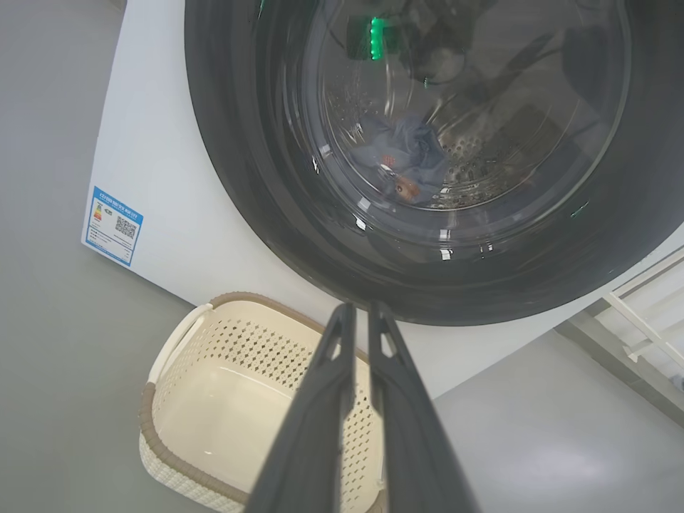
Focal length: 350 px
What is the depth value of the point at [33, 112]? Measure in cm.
Around 61.9cm

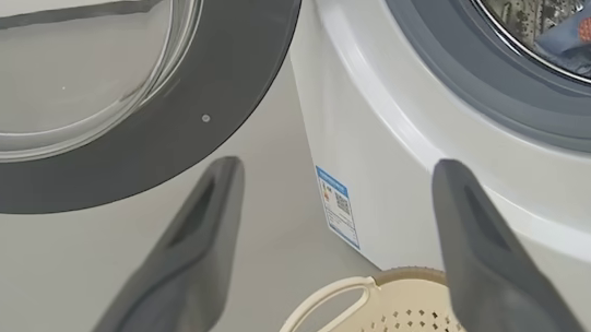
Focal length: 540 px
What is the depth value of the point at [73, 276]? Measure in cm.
Around 80.7cm

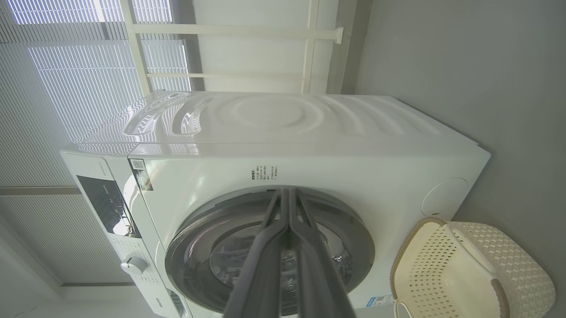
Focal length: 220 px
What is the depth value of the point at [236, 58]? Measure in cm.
Around 129.6cm

